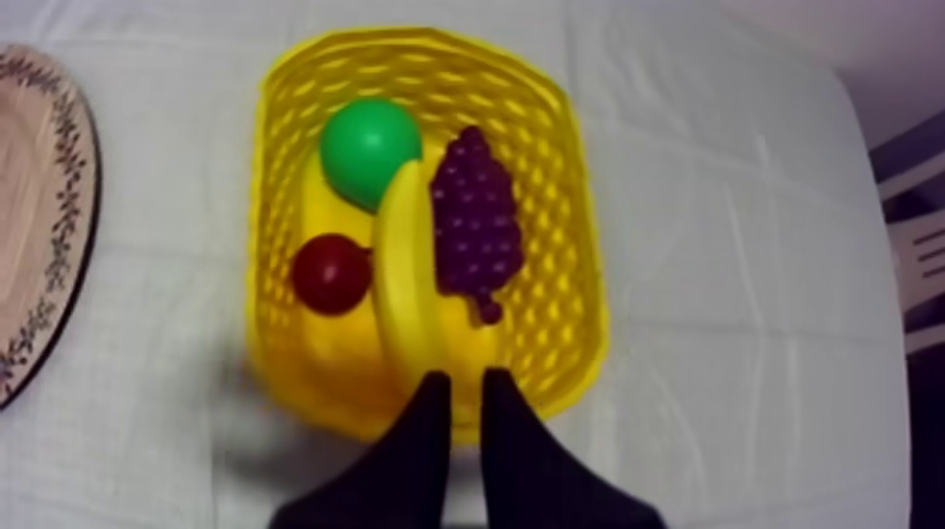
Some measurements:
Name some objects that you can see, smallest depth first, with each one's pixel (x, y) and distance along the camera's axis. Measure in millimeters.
decorative wooden plate: [49, 165]; 277 mm
red ball: [331, 273]; 294 mm
yellow banana: [412, 334]; 302 mm
green ball: [363, 145]; 305 mm
yellow basket: [551, 335]; 316 mm
purple grape bunch: [478, 235]; 317 mm
white plastic chair: [917, 244]; 949 mm

